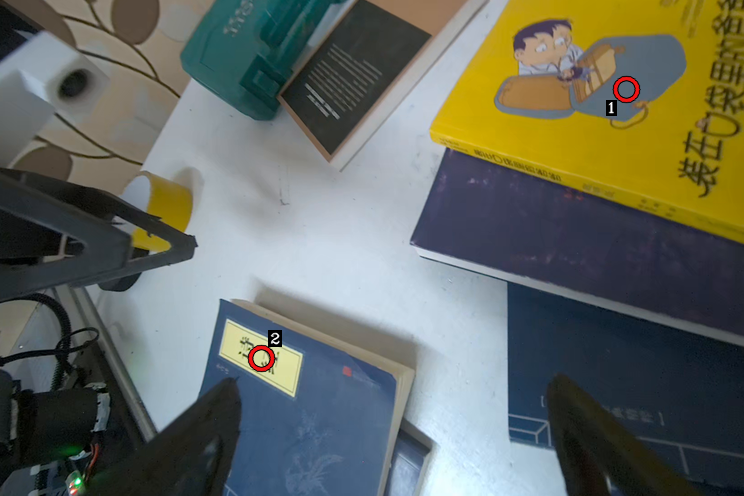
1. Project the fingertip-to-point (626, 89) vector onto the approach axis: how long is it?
Approx. 13.6cm
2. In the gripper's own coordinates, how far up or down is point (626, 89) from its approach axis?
Up: 7.3cm
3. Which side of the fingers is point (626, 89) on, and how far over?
Right: 14.3cm
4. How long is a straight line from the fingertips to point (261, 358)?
Approx. 19.2cm
